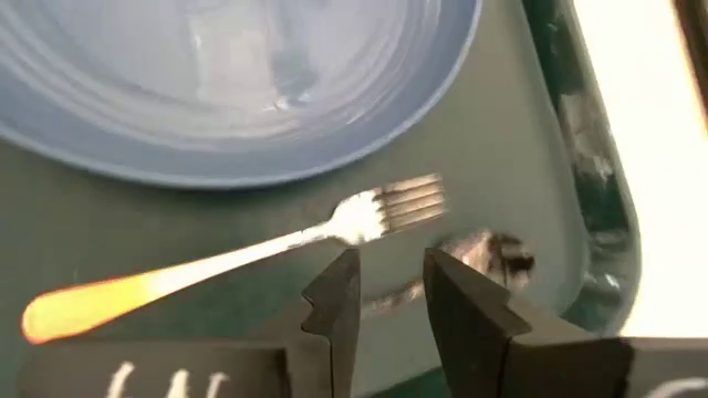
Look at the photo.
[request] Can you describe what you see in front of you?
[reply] A blue plate sits on a grey-green tray, with a fork lying beside it whose handle is orange-yellow at the end. A blurry, shiny spoon-like utensil lies near my dark gripper fingers. The area beyond the tray on the right is very bright.
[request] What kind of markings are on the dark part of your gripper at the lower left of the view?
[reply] Short white stripes
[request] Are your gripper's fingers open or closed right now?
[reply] Open, with a gap
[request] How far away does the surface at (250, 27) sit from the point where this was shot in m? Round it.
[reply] Roughly 0.17 m
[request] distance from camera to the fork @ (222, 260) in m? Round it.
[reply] Roughly 0.15 m
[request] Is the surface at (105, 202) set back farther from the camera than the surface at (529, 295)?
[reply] Nope
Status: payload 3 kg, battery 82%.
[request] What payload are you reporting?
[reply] My reported payload is 3 kg.
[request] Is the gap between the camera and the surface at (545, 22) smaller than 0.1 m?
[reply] Nope
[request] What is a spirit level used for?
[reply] A spirit level is used to check whether a surface is perfectly horizontal or vertical.
